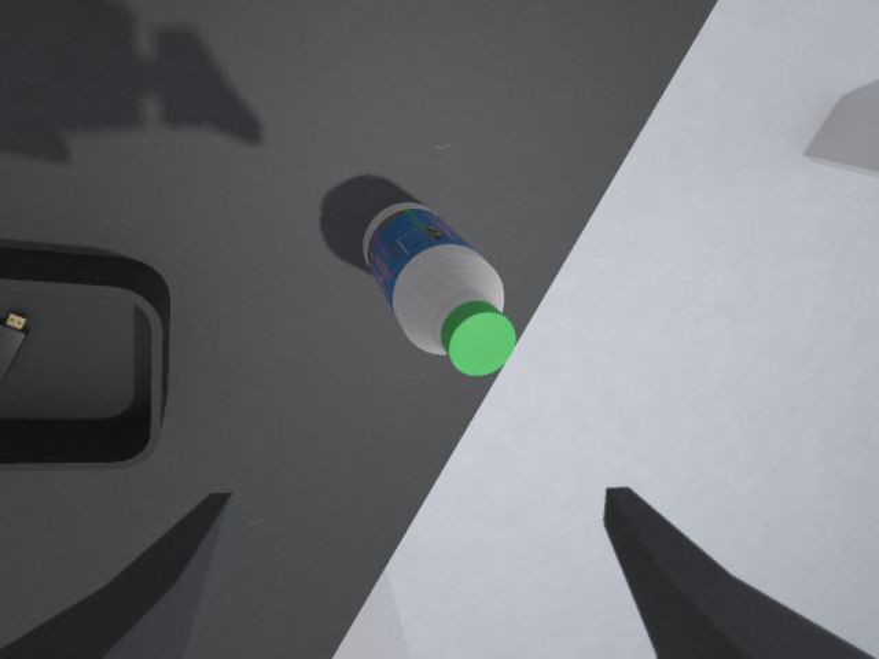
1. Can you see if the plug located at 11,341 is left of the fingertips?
yes
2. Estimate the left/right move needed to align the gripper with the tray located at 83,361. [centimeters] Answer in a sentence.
Centering the tool tip on the tray located at 83,361 calls for a sideways translation of 19.4 centimeters left.
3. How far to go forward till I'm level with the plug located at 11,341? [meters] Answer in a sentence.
Ignoring sideways offset, the plug located at 11,341 is ahead of the fingertips along the approach axis by 0.193 meters.
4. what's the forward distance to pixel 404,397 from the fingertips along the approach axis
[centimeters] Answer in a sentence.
Ignoring sideways offset, pixel 404,397 is ahead of the fingertips along the approach axis by 27.0 centimeters.
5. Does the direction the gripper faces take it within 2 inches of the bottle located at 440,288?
yes
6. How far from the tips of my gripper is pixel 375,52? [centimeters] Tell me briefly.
Right now, pixel 375,52 is 26.8 centimeters from the gripper tips.
